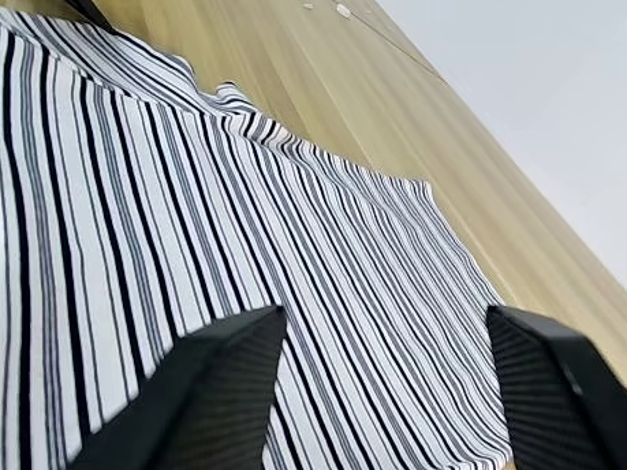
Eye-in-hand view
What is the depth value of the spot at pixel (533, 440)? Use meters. 0.071m
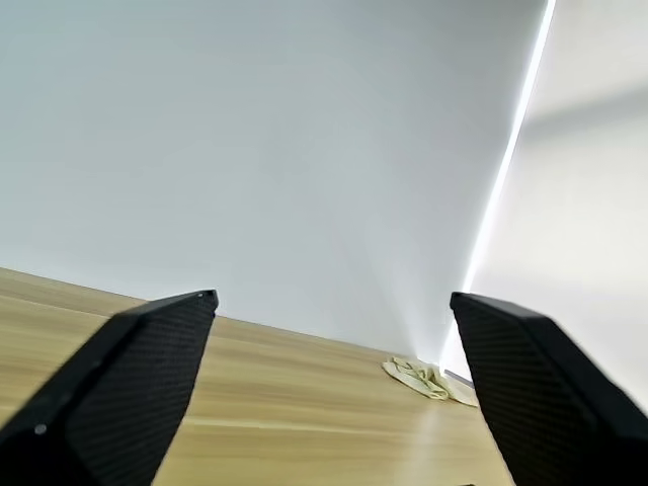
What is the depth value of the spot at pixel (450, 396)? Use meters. 0.708m
